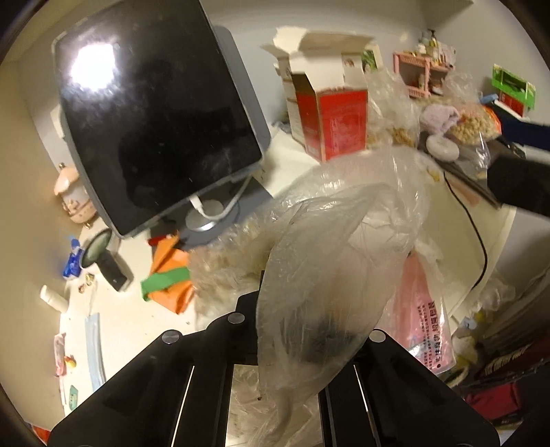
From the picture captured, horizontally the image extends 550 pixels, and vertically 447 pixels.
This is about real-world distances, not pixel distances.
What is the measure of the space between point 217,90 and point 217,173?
105 millimetres

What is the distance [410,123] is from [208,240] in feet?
1.304

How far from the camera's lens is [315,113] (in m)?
0.298

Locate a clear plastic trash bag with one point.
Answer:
(344, 248)

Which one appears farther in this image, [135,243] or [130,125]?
[135,243]

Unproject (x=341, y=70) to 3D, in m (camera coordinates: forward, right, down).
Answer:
(0.297, 0.124, -0.278)

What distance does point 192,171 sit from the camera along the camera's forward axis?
233mm

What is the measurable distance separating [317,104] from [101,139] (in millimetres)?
299

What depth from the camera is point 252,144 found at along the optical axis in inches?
9.94

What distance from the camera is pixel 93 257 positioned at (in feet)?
0.925

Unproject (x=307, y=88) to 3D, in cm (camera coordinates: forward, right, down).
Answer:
(27.2, 5.1, -20.5)

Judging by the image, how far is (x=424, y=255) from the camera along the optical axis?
0.200m

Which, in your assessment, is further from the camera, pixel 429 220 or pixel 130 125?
pixel 429 220

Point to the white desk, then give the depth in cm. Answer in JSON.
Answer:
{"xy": [144, 323], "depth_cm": 20.7}

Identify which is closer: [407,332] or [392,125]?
[407,332]

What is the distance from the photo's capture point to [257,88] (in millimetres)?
489

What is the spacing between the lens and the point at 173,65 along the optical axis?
175mm

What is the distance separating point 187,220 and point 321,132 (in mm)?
255

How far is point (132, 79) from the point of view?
159mm
